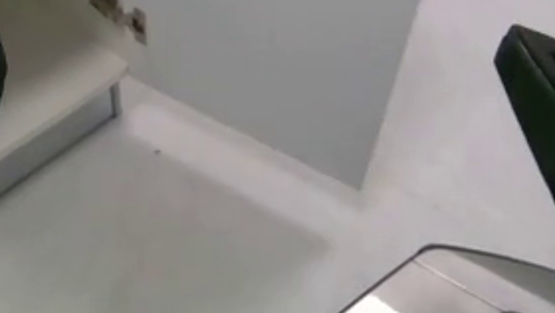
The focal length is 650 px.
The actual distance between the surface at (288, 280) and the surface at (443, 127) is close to 39.6 cm.
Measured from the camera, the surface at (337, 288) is 91.9 cm away.
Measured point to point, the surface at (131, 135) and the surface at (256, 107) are 26.3 cm apart.
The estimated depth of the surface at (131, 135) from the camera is 103.1 cm.
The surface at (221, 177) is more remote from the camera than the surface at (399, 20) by 34.5 cm.
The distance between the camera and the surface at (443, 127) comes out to 112.0 cm.
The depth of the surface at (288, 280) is 92.0 cm.
